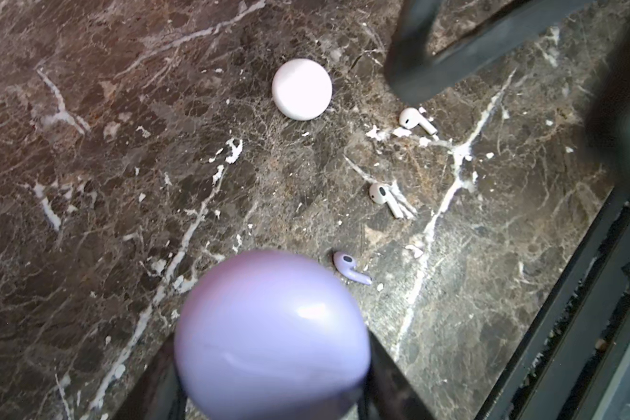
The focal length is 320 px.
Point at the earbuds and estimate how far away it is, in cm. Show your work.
Pixel: (349, 268)
Endpoints: (333, 252), (365, 285)
Size in pixels = sqrt((365 - 333)**2 + (285 - 252)**2) = 46 px
Physical size ~ 3.3 cm
Depth = focal length * physical size / size in pixels = 320 * 3.3 / 46 = 23.0 cm
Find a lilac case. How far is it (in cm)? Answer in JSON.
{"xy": [270, 344], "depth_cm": 7.1}
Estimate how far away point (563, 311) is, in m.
0.246
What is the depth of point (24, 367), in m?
0.216
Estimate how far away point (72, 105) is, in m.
0.266
